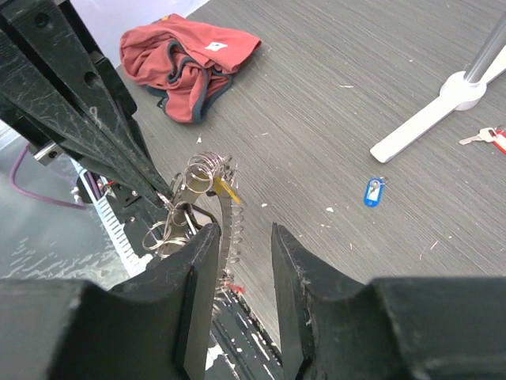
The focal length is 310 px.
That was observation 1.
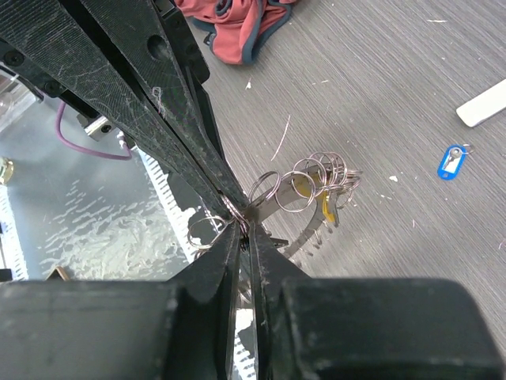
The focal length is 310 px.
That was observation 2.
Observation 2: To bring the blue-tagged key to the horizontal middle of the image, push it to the left.
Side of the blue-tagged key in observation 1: right.
